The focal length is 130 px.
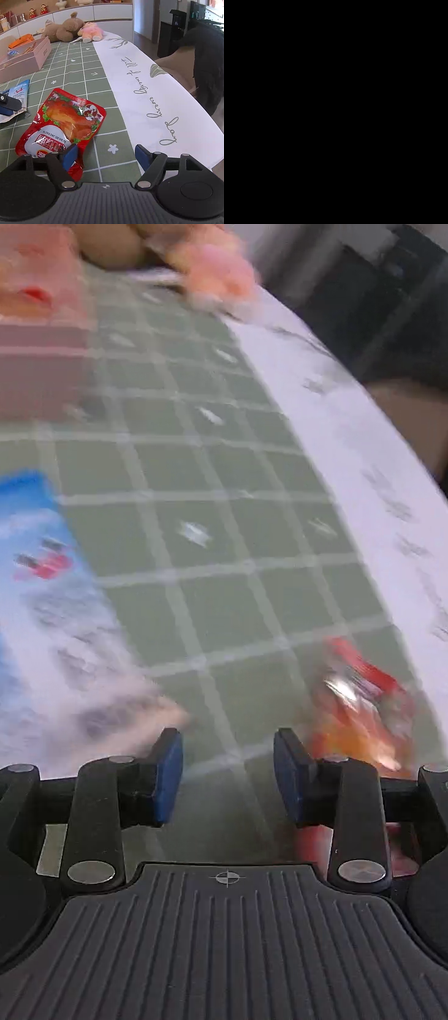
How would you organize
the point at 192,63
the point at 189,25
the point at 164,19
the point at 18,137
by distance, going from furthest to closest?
the point at 164,19 → the point at 189,25 → the point at 192,63 → the point at 18,137

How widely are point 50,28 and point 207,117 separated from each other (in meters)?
0.709

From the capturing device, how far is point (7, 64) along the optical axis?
28.0cm

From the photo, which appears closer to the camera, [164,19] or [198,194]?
[198,194]

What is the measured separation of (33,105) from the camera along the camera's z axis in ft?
0.753

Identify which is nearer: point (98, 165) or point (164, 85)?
point (98, 165)

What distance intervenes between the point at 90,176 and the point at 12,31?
1.604m

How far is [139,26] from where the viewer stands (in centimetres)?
296.7

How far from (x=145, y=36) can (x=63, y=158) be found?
3.666 m

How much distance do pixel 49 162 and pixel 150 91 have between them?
21.7 cm

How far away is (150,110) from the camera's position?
8.20 inches

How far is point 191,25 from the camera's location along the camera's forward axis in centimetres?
136.9

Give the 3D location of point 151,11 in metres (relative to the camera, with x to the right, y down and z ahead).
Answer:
(0.940, -2.320, 2.188)

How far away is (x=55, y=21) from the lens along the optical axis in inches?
38.60

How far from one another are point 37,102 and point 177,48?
1086 mm

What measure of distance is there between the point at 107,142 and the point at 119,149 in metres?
0.019

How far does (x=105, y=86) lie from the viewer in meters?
0.257

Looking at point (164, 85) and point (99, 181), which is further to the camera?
point (164, 85)

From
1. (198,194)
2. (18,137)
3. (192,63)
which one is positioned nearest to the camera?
(198,194)

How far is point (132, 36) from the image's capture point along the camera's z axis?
1291 mm

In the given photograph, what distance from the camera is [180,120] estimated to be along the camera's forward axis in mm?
171

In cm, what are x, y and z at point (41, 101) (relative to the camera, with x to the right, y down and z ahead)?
(-14.5, -2.2, 23.5)

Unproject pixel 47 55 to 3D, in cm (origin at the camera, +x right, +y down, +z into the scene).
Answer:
(-24.3, -22.1, 41.6)
